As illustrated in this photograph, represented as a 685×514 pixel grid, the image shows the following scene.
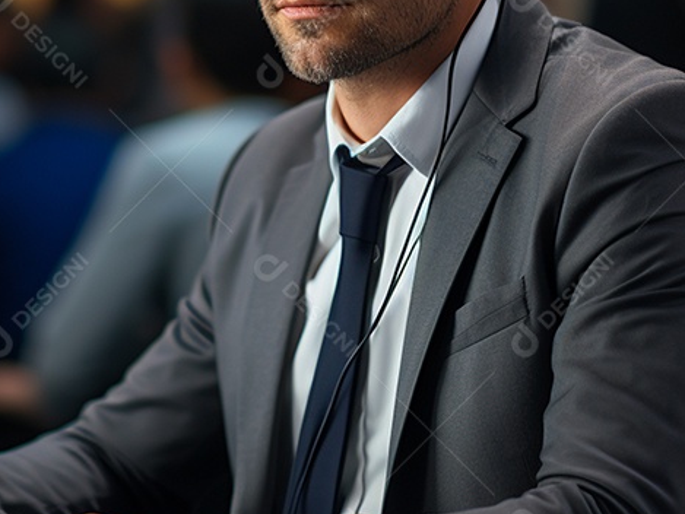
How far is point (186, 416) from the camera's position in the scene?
61.7 inches

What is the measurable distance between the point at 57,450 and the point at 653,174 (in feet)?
2.04

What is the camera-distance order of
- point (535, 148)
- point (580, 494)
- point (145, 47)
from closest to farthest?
1. point (580, 494)
2. point (535, 148)
3. point (145, 47)

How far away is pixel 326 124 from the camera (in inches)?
62.0

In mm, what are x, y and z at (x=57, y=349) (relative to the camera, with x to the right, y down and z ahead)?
(-503, 166, 2744)

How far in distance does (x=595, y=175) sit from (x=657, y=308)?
122 millimetres

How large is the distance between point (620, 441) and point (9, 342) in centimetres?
274

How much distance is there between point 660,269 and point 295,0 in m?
0.41

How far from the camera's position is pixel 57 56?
336 cm

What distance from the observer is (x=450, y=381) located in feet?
4.25

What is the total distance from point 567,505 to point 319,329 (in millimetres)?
404

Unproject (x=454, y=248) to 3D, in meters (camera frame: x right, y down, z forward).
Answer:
(0.09, -0.01, 1.32)

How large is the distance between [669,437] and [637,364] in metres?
0.06

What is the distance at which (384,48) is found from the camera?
4.63 feet

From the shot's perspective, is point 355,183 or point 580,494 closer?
point 580,494

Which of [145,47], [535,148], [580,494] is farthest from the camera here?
[145,47]

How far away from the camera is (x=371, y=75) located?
1.46 m

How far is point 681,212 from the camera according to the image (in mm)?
1231

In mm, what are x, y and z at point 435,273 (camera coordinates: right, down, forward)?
(77, 14, 1325)

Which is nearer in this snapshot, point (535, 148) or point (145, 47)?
point (535, 148)

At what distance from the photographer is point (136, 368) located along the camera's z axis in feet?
5.26

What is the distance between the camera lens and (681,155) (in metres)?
1.25
